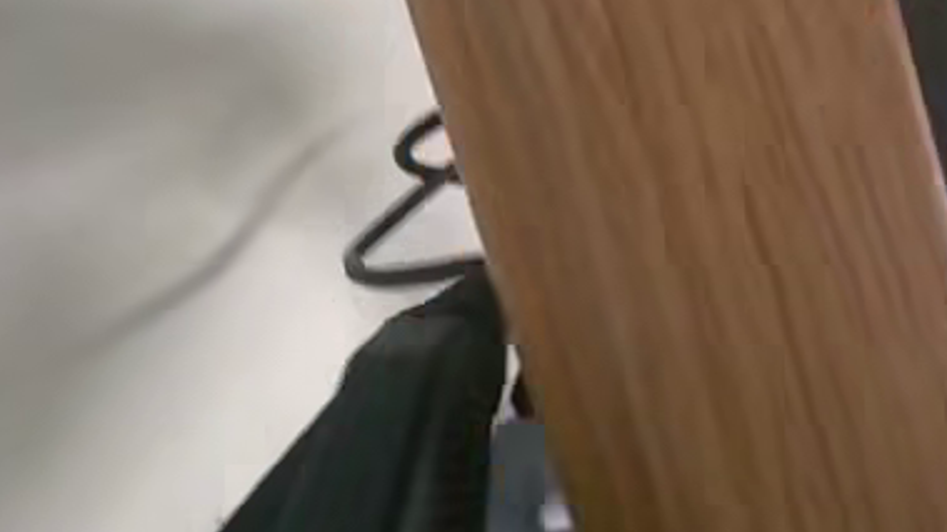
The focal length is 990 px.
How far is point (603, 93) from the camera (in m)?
0.078
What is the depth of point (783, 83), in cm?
7.6
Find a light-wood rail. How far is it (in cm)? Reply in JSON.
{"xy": [698, 248], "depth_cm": 7.6}
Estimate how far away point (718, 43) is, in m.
0.077
